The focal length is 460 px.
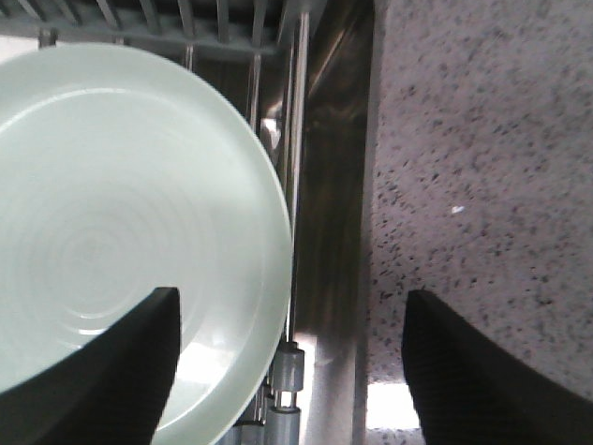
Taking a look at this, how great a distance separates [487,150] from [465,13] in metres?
0.063

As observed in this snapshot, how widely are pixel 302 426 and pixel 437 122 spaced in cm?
14.5

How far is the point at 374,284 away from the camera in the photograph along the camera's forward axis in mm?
190

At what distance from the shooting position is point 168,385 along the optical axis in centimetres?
10.7

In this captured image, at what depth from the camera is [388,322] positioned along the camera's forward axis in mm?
188

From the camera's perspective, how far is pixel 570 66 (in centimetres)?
19.9

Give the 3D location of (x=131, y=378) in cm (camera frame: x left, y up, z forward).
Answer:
(3.0, -2.8, 8.4)

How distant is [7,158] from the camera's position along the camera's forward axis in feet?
0.686

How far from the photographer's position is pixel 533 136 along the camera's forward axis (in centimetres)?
19.3

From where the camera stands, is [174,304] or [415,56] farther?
[415,56]

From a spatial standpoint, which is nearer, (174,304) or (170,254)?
(174,304)

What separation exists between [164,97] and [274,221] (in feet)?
0.244

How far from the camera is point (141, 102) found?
0.673 ft

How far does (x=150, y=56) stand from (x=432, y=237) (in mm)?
140

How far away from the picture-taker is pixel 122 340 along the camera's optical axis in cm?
8.8

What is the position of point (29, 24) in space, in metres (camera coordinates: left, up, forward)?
(0.132, 0.098, 0.227)

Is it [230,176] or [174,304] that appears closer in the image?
[174,304]

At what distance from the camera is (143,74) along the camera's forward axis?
199 millimetres

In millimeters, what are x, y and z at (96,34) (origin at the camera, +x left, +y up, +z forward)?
(99, 94, 228)

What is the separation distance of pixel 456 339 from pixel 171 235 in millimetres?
144

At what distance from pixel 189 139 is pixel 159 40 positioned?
0.210ft
